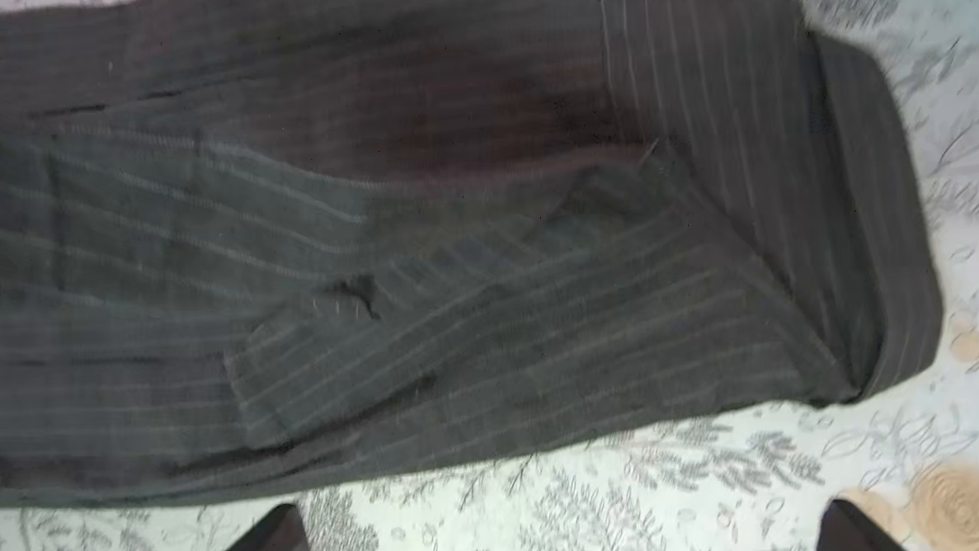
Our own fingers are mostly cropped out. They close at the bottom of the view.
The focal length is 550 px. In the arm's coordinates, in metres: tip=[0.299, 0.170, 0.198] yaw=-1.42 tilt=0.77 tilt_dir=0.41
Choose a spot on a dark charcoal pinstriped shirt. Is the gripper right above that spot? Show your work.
Dark charcoal pinstriped shirt: pixel (613, 148)
Going straight down, the gripper lands at: (649, 440)
Offset right in the picture ≈ -0.012 m
Offset up in the picture ≈ 0.137 m
Picture right, in the arm's axes = (cos(yaw), sin(yaw)) = (cos(-1.42), sin(-1.42)) = (0.150, -0.989)
Picture up, in the arm's axes = (-sin(yaw), cos(yaw)) = (0.989, 0.150)
Move = offset right × picture right + offset up × picture up = -0.012 × (0.150, -0.989) + 0.137 × (0.989, 0.150) = (0.134, 0.032) m
Target = tip + move = (0.299, 0.170) + (0.134, 0.032) = (0.433, 0.202) m
Distance to move = √(0.134² + 0.032²) = 0.138 m
Lined up (within 0.02 m)? 0.138 ≥ 0.02, so no
